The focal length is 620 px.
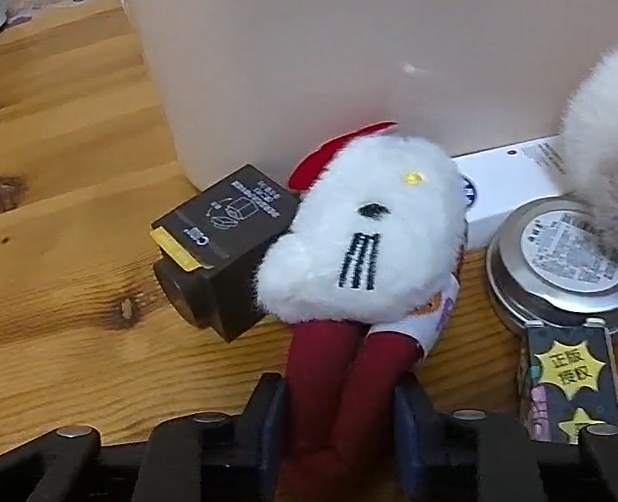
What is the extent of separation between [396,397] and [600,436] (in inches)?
2.01

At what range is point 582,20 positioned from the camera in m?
0.18

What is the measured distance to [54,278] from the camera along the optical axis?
21.7cm

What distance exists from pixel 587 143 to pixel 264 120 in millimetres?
100

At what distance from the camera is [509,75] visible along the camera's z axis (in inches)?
7.72

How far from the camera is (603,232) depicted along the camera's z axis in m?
0.16

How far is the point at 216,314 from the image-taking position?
18.0 cm

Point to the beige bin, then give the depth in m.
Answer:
[441, 4], 0.168 m

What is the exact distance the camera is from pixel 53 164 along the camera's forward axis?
26.5 cm

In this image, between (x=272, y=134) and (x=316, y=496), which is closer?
(x=316, y=496)

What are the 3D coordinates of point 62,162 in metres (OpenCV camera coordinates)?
(-0.113, -0.040, 0.266)

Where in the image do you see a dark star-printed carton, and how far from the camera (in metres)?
(570, 377), 0.146 metres

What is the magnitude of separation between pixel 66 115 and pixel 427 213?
0.22m

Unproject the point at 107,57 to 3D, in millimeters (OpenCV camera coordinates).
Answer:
(-117, -111, 332)

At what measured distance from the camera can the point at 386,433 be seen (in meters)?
0.14

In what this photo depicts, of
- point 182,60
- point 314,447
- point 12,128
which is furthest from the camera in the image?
point 12,128

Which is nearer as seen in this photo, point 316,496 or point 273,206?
point 316,496

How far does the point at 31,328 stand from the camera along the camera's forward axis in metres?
0.20
